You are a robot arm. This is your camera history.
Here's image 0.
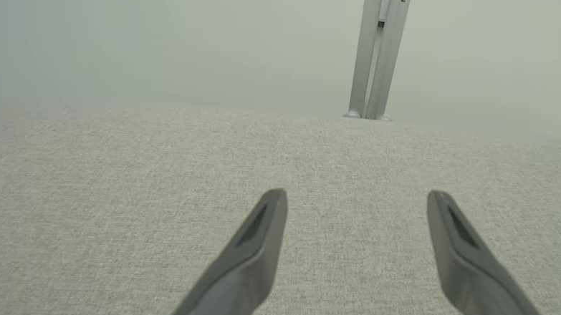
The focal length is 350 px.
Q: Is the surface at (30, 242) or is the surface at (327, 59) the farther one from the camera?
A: The surface at (327, 59)
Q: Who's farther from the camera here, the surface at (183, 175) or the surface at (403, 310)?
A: The surface at (183, 175)
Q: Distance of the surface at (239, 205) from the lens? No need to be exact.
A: 10in
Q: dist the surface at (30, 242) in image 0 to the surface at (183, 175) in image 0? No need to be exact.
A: 4in
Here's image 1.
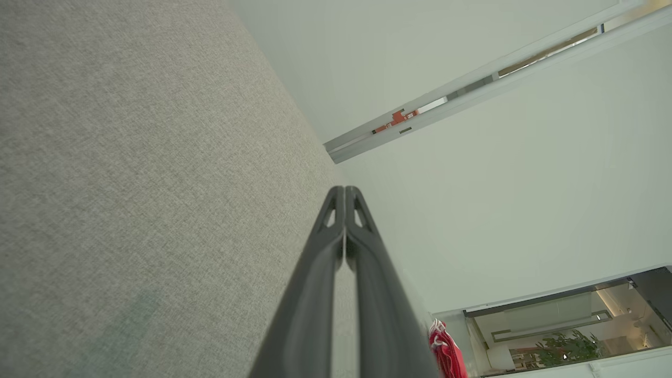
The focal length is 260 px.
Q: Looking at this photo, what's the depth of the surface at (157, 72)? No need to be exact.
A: 8in
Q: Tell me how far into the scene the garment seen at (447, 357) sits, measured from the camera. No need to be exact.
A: 19in
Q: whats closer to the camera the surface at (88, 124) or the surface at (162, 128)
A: The surface at (88, 124)
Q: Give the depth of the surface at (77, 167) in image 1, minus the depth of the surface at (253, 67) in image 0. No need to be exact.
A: -23in
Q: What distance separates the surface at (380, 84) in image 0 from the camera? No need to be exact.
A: 28in
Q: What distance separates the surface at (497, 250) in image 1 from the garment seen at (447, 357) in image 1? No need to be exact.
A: 24in
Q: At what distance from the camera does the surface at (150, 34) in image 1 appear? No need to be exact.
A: 8in
